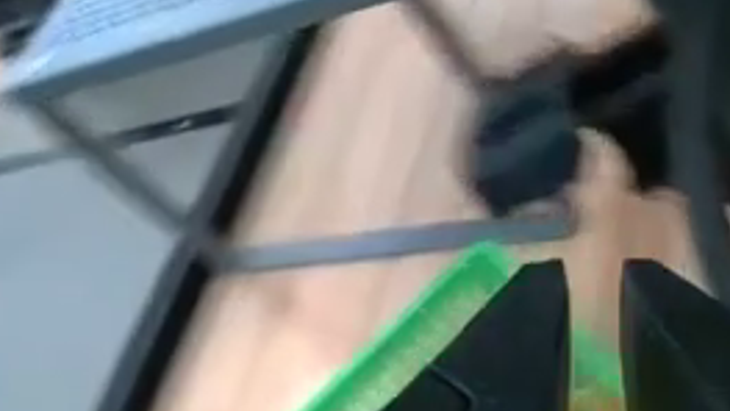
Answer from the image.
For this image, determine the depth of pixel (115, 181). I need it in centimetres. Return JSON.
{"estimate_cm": 47.9}
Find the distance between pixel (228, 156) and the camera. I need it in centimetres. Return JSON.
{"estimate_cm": 56.3}
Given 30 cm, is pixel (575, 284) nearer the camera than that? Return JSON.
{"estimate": false}
